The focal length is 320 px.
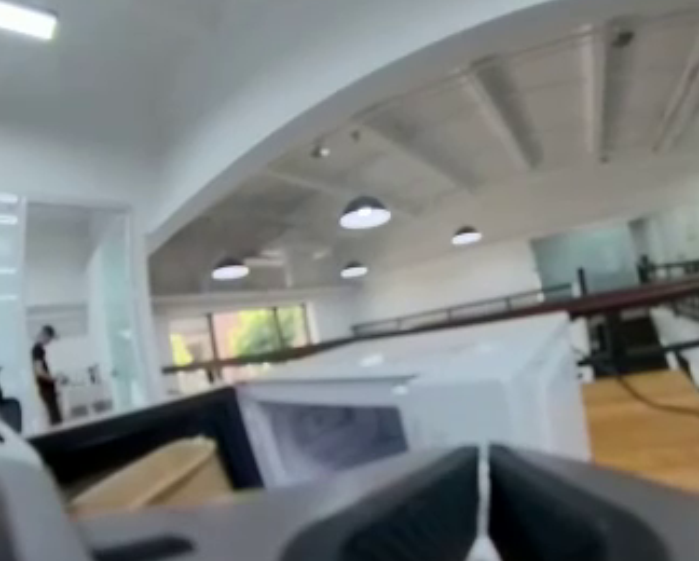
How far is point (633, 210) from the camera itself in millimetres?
3599

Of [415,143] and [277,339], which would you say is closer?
[415,143]

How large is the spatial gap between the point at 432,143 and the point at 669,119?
359.3cm

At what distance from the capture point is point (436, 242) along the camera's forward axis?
584.3 cm

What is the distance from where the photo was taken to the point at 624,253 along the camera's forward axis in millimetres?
3829

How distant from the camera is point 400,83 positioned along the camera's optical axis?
143.4 cm

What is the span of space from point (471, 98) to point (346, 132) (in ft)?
5.197

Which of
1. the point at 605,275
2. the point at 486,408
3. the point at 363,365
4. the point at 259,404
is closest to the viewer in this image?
the point at 486,408

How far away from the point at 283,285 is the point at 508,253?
13.434 ft

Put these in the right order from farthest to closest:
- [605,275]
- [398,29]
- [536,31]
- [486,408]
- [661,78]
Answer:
[605,275] > [661,78] > [398,29] > [536,31] > [486,408]

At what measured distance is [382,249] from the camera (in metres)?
6.405

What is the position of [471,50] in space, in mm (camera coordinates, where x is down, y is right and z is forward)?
(-1024, 449, 1187)

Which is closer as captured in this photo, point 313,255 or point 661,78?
point 661,78

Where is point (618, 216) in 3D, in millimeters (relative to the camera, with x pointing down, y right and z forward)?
(-1064, 4032, 3766)

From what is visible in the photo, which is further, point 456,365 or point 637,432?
point 637,432

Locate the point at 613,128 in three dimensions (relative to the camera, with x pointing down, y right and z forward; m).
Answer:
(-2.374, 3.648, 3.394)

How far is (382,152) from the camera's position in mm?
4425

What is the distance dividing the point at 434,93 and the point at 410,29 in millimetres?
2498

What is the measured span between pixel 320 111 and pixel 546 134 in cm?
399.6

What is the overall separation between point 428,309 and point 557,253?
2.544 m

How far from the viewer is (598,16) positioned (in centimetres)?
83.8

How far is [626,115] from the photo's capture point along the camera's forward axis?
10.078 feet

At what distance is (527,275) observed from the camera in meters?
4.728
